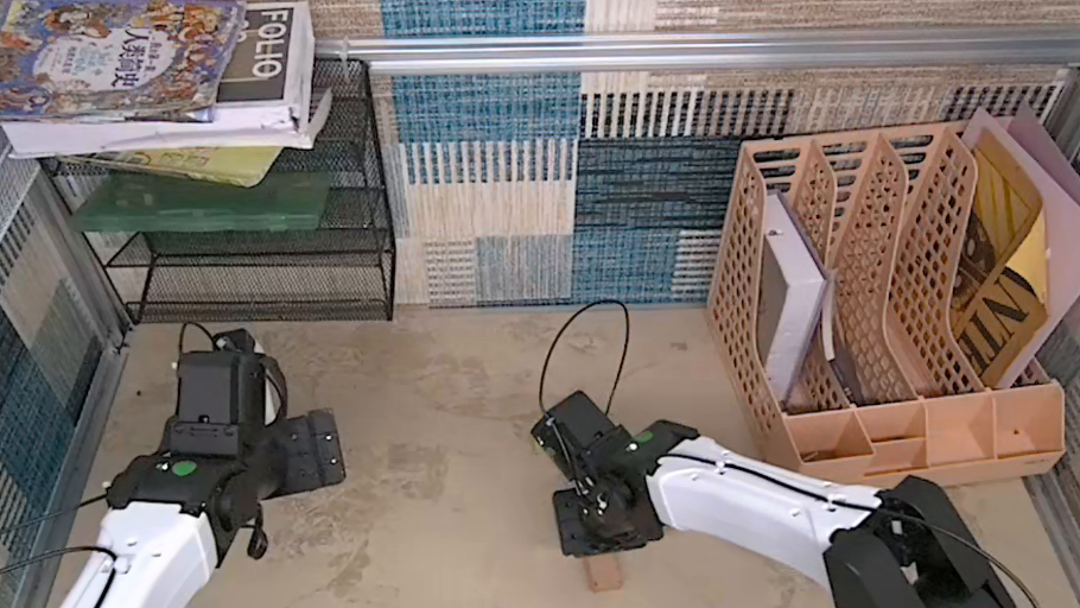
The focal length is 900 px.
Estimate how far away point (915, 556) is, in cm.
58.7
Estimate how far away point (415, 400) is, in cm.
114.8
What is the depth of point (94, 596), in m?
0.507
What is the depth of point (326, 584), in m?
0.975
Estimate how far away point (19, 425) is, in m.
1.041
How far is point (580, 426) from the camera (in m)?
0.795
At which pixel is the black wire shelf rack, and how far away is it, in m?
(169, 276), 1.211 m
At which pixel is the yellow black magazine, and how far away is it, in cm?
(1003, 320), 100.3 cm
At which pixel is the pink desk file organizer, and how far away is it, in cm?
(849, 350), 115.0 cm
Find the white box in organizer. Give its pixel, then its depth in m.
(791, 284), 0.963 m
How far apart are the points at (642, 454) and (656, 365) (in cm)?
46.6
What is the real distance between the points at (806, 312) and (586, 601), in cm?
39.7
